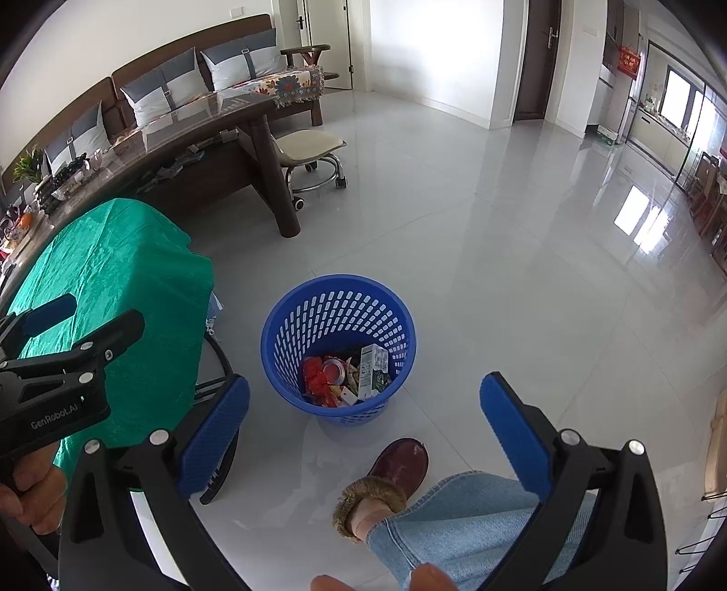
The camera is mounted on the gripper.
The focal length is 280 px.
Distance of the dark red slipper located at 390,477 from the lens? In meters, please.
0.471m

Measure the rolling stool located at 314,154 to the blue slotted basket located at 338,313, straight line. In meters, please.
0.636m

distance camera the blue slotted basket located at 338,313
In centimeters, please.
58.0cm

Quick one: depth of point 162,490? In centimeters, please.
4.2cm

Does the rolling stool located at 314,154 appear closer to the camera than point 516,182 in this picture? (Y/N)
Y

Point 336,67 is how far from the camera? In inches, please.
84.6in

